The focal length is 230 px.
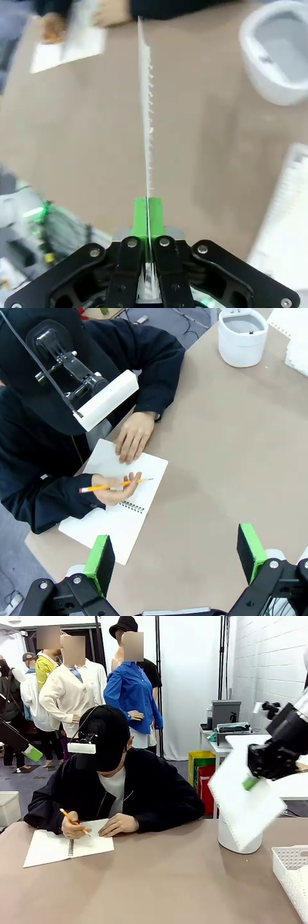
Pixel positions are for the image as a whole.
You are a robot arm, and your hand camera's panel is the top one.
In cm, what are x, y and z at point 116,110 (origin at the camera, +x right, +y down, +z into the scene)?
(-8.5, -9.9, 51.6)

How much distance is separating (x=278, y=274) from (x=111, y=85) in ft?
1.769

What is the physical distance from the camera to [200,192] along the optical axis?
0.442 meters

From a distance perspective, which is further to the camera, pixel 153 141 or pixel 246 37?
pixel 153 141

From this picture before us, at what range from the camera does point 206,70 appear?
1.412ft

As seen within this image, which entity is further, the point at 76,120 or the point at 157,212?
the point at 76,120

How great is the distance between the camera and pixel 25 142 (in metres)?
0.658

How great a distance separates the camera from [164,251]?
0.322 ft

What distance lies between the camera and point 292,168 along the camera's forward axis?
0.363 m

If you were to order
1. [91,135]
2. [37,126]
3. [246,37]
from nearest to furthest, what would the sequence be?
[246,37], [91,135], [37,126]

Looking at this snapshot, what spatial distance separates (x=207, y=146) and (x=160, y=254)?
1.171 feet

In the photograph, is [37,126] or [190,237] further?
[37,126]

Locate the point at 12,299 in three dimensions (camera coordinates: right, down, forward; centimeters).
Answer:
(-5.4, 5.3, 6.3)

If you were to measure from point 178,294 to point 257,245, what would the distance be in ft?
1.262

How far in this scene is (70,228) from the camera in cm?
76.7

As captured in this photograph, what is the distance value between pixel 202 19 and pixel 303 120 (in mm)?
287

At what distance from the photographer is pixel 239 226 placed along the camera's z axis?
411 mm

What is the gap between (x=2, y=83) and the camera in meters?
2.043

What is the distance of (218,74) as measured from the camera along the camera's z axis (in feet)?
1.380

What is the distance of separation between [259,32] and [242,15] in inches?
5.39

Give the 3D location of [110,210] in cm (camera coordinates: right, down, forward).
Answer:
(-10.2, 13.0, 52.8)

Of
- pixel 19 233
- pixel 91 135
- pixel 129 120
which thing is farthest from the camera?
pixel 19 233

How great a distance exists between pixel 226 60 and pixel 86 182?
0.419m
